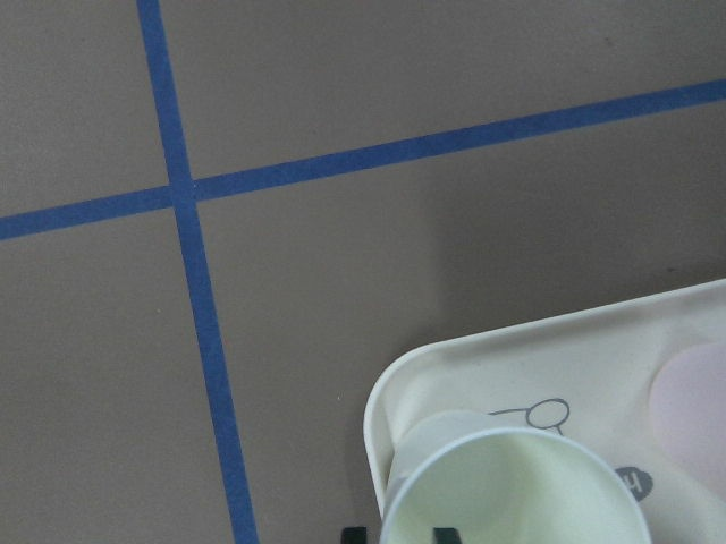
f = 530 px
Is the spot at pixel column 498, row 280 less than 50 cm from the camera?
yes
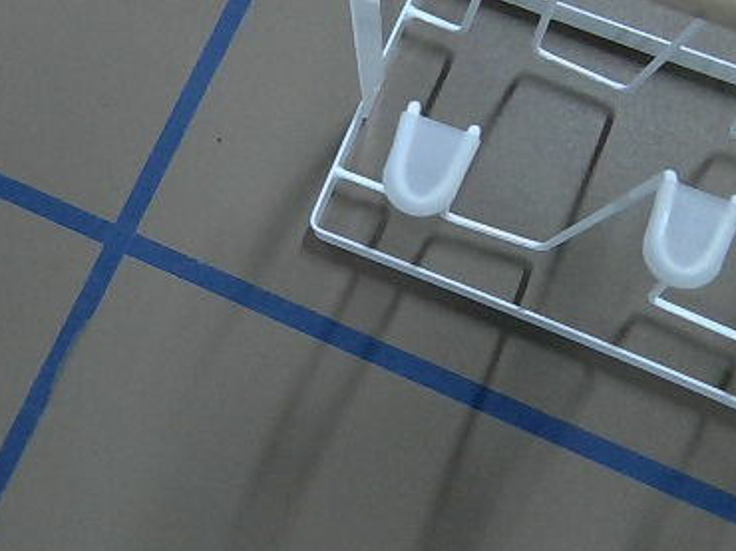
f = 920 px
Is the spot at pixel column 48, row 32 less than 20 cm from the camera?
no
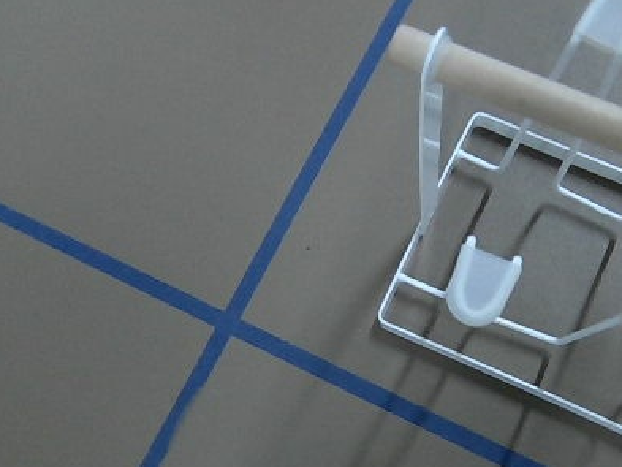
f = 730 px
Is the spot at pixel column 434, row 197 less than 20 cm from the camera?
no
